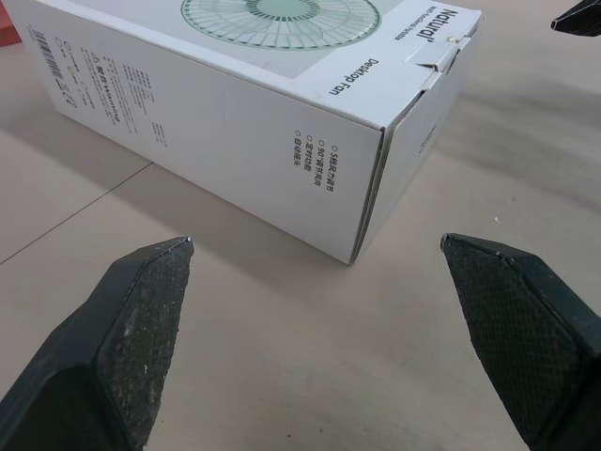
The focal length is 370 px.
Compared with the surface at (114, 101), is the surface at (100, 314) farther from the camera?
No
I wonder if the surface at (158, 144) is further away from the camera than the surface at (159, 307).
Yes
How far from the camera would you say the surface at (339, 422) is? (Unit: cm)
Approx. 14.1 cm
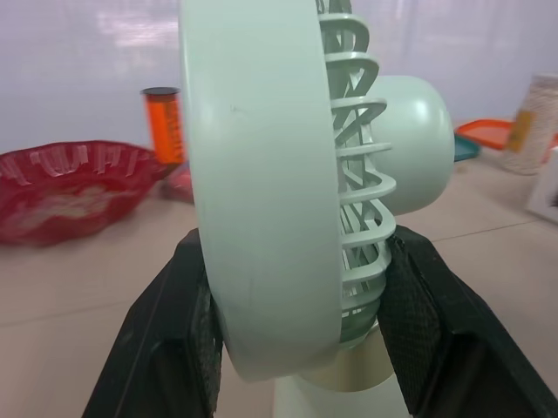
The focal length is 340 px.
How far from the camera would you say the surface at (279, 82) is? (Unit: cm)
Approx. 6.2 cm
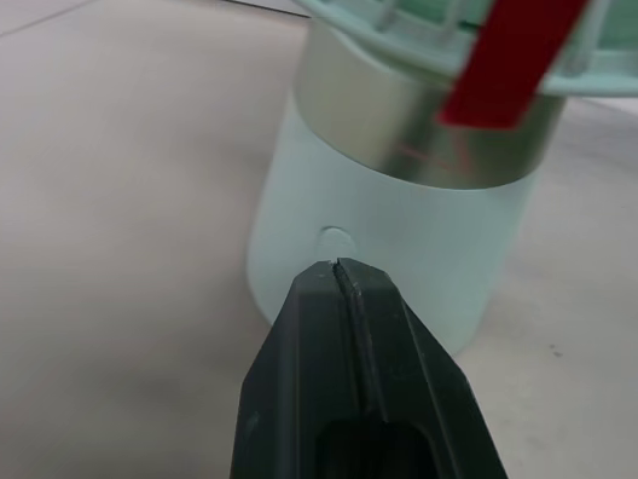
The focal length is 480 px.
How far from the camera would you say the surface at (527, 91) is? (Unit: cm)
Approx. 6.5 cm
